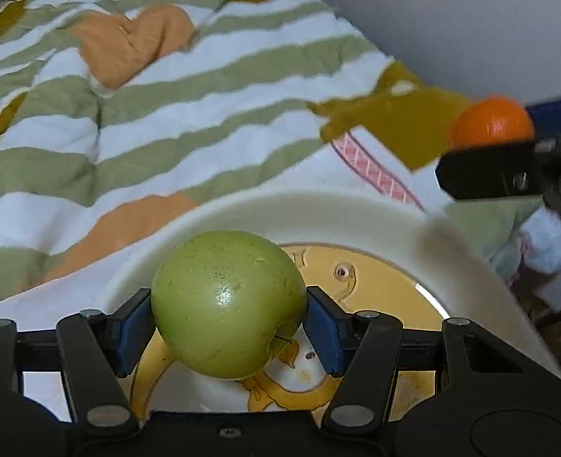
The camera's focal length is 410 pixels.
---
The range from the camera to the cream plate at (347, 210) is 8.1 in.
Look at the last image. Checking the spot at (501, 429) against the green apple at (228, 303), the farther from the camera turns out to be the green apple at (228, 303).
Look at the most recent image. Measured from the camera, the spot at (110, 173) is 19.3 in away.
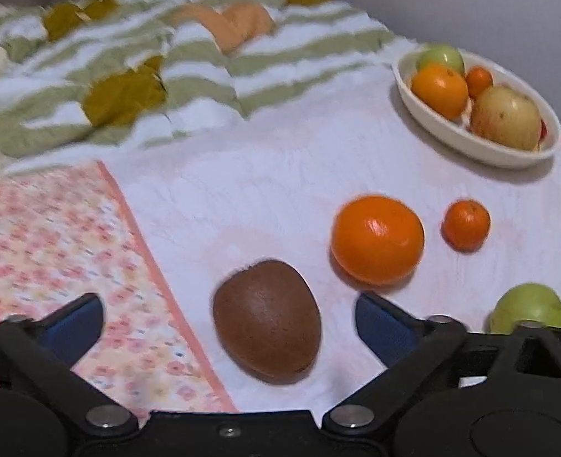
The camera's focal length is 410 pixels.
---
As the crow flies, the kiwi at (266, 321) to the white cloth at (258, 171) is 5.8 in.
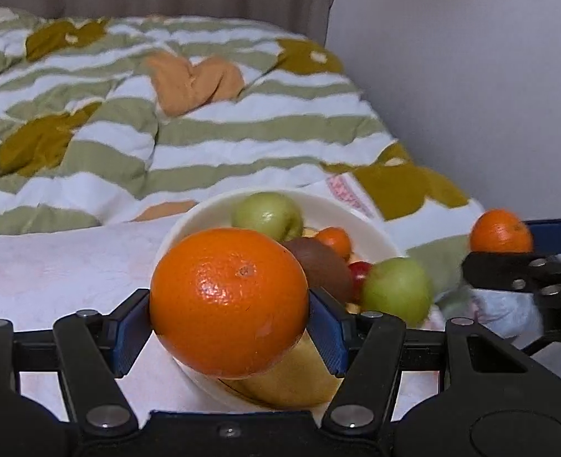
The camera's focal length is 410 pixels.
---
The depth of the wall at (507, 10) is 25.6 in.
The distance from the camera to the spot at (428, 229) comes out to 21.8 in.
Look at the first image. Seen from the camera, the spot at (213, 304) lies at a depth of 4.8 in.
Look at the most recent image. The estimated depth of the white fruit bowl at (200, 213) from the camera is 12.5 in.
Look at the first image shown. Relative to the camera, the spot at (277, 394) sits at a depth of 6.9 in.
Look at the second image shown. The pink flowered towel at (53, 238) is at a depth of 9.9 in.
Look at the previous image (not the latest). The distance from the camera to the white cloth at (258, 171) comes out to 12.4 in.
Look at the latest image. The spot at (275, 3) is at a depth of 51.4 in.
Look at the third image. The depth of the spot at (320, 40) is 51.2 in.
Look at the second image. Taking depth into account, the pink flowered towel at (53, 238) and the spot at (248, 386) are 6.4 in apart.
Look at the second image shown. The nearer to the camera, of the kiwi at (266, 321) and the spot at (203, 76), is the kiwi at (266, 321).
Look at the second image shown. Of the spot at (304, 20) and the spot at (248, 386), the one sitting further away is the spot at (304, 20).
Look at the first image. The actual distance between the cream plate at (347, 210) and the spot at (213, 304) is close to 4.1 in.
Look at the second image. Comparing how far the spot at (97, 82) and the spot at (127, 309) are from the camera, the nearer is the spot at (127, 309).
